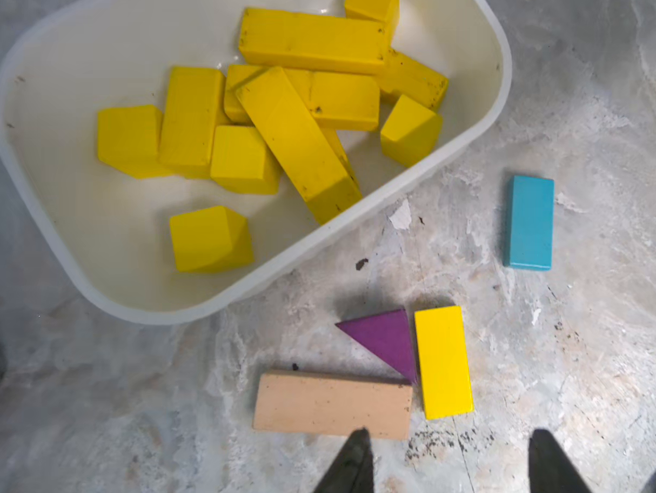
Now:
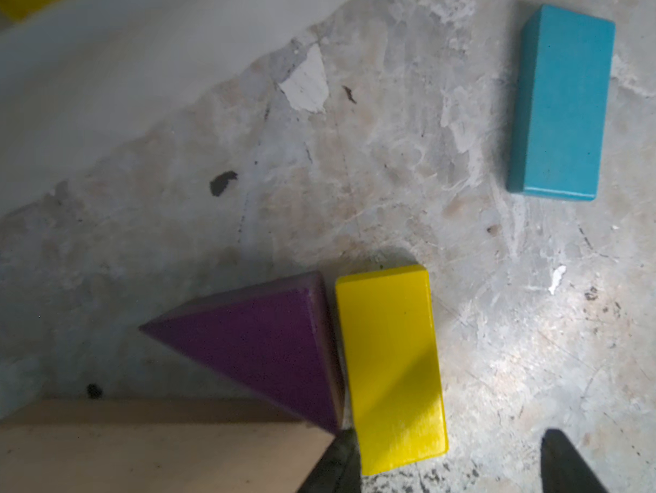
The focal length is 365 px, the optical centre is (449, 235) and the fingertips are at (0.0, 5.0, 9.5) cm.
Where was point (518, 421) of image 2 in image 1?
[517, 405]
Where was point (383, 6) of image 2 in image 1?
[438, 179]
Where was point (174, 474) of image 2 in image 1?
[335, 406]
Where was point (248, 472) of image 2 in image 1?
[368, 409]
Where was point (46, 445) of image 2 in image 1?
[283, 385]
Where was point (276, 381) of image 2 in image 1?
[391, 353]
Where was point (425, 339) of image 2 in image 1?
[461, 347]
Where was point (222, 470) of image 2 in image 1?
[357, 407]
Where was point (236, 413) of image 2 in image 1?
[362, 379]
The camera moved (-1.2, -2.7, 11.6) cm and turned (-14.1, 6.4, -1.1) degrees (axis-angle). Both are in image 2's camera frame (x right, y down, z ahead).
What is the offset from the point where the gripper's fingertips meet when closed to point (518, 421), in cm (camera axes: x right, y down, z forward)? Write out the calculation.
In image 1: (517, 405)
Lens distortion: small
Without the rotation = (517, 405) rotated by (14.1, -6.4, 1.1) degrees = (470, 304)
Disparity in y = 304 - 421 = -117 px
Pixels from centre = 304 - 235 = 69 px
Depth = (focal length * move down - pixels from centre * move ahead) / disparity = (365 * (-2.7) - 69 * 11.6) / (-117) = (-985.5 - 800.4) / (-117) = -1785.9 / (-117) = 15.3 cm
Right of the camera ≈ 2.9 cm
Down from the camera ≈ 7.3 cm
Offset = (right, down, depth) - fingertips = (2.9, 7.3, 15.3) - (0.0, 5.0, 9.5) = (2.9, 2.3, 5.8) cm
Between the fingers? no
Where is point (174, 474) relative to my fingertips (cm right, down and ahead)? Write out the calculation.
In image 1: (335, 406)
Lens distortion: small
Without the rotation = (335, 406) rotated by (14.1, -6.4, 1.1) degrees = (297, 308)
Disparity in y = 308 - 474 = -166 px
Pixels from centre = 308 - 235 = 73 px
Depth = (focal length * move down - pixels from centre * move ahead) / disparity = (365 * (-2.7) - 73 * 11.6) / (-166) = (-985.5 - 846.8) / (-166) = -1832.3 / (-166) = 11.0 cm
Right of the camera ≈ -8.3 cm
Down from the camera ≈ 6.7 cm
Offset = (right, down, depth) - fingertips = (-8.3, 6.7, 11.0) - (0.0, 5.0, 9.5) = (-8.3, 1.7, 1.5) cm
Between the fingers? no
